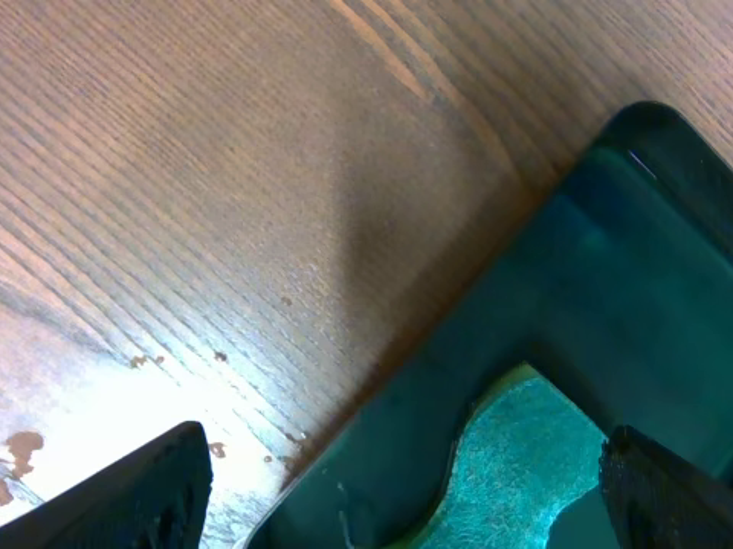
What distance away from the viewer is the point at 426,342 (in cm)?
23.6

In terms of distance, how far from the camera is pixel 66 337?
0.23 m

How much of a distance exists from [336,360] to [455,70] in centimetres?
15.5

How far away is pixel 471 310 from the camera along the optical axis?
239mm

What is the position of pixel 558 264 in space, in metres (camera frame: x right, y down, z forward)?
(0.097, -0.005, 0.243)

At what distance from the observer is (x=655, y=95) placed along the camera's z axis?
0.25m

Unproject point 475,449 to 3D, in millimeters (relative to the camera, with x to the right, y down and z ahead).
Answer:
(47, 75, 210)

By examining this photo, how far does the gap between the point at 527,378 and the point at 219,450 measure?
0.14m

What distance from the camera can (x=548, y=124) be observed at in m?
0.25

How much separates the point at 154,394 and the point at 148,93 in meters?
0.14

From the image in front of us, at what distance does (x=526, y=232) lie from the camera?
24.2 cm

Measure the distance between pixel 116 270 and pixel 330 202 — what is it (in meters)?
0.10

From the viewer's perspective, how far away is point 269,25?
239 millimetres

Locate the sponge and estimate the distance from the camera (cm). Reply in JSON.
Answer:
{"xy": [510, 458], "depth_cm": 21.0}

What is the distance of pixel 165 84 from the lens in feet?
0.77
